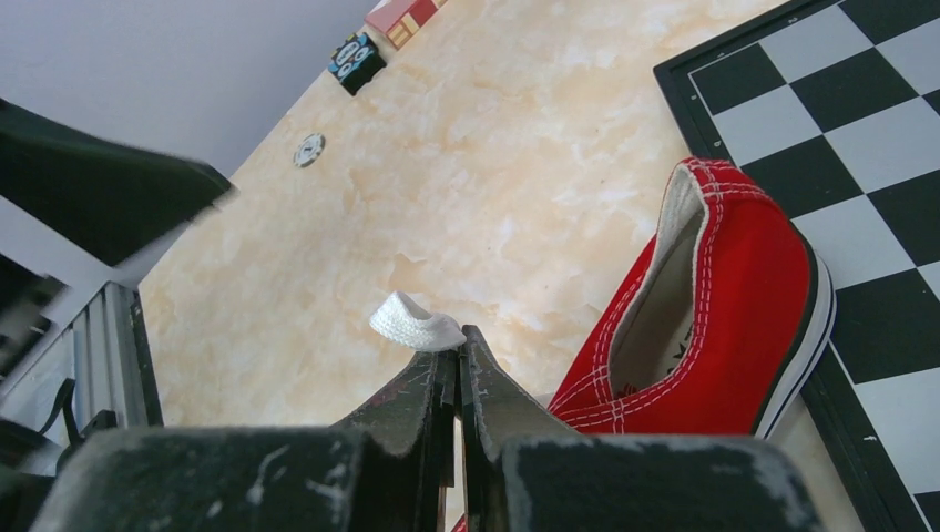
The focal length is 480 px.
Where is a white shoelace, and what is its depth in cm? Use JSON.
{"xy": [426, 331], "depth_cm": 11.0}
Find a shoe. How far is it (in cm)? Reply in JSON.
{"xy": [696, 359], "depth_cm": 15.2}
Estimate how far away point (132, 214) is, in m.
0.164
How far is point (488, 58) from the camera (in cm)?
39.9
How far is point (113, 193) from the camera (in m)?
0.157
